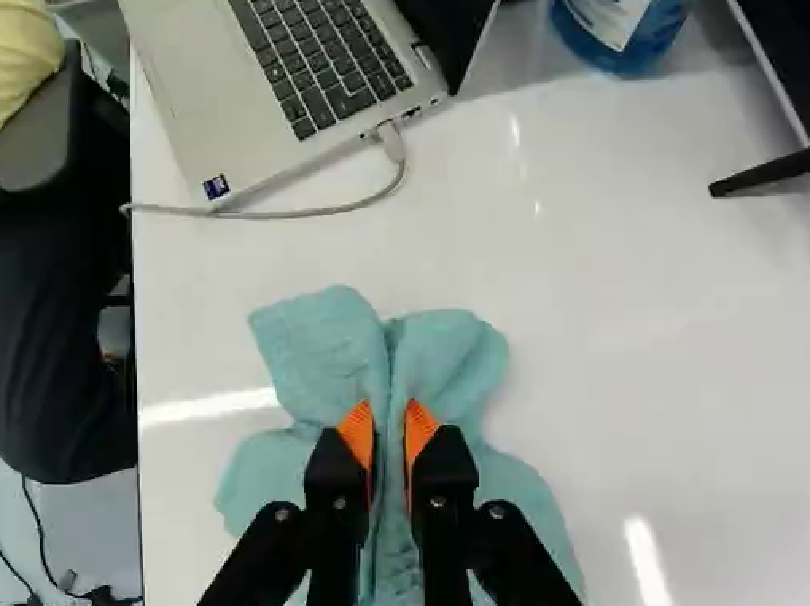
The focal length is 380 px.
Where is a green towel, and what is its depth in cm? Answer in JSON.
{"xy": [330, 353], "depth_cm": 19.8}
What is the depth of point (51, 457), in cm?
49.7
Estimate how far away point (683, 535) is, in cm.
22.9
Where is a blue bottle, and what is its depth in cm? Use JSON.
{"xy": [619, 3], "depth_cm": 25.8}
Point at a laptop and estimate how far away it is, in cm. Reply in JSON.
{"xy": [277, 56], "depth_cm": 32.3}
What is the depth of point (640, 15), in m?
0.26
